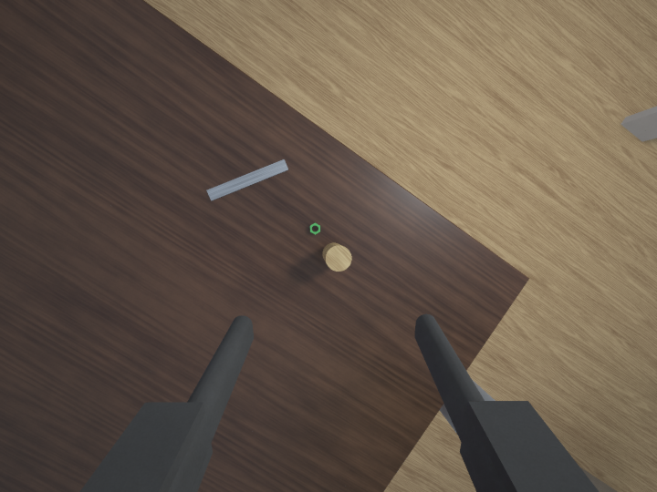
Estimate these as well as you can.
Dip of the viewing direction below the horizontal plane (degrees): 85 degrees
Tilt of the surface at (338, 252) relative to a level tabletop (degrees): 0 degrees
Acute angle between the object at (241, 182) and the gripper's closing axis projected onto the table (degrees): 22 degrees
